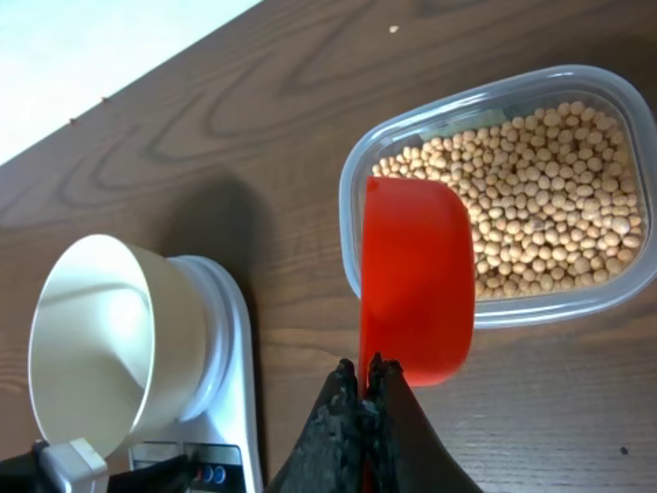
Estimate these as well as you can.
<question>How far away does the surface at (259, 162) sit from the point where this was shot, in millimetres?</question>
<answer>Approximately 407 mm.</answer>
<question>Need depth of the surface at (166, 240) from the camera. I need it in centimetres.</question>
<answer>Approximately 46.6 cm.</answer>
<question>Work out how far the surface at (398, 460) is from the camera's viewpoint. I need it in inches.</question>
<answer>Approximately 2.3 in.</answer>
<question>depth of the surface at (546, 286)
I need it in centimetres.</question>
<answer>Approximately 21.3 cm.</answer>
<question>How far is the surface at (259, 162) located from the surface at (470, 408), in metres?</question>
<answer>Approximately 0.269 m.</answer>
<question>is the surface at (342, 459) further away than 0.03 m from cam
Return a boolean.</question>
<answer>True</answer>
